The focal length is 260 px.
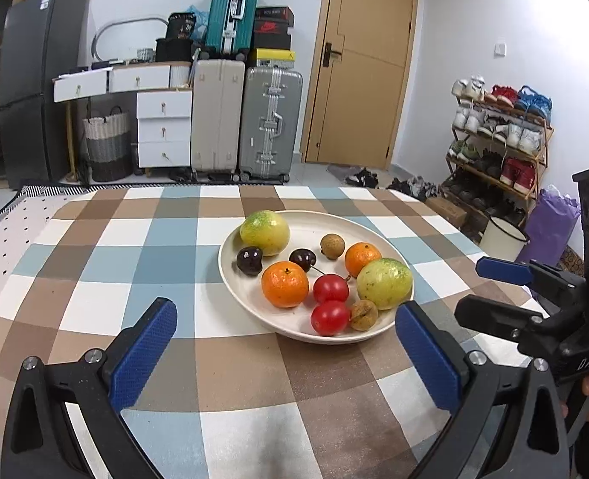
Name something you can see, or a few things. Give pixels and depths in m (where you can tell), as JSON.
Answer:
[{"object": "shoe rack", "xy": [501, 144], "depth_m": 1.187}, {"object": "table", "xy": [207, 383], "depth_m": 0.185}, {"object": "cream plate", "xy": [307, 227], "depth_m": 0.398}, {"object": "dark fridge", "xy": [37, 84]}]

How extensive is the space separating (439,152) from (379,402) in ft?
7.963

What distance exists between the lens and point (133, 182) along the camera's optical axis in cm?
158.9

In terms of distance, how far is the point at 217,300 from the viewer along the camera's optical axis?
26.6 cm

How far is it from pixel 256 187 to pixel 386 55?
2.446 metres

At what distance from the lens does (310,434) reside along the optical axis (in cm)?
16.1

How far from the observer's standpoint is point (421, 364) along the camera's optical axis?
8.2 centimetres

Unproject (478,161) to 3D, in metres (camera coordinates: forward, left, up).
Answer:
(1.448, -1.299, 0.524)

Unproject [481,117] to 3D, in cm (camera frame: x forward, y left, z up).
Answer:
(132.6, -131.0, 81.3)

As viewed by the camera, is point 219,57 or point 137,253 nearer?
point 137,253

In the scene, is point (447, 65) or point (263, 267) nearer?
point (263, 267)

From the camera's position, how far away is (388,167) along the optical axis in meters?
2.720

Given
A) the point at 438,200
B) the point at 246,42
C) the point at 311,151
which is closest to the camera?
the point at 246,42

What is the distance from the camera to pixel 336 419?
174 mm

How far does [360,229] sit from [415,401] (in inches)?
10.16

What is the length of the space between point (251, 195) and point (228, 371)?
356 mm

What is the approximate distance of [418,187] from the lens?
2.076m

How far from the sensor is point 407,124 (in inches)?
96.27
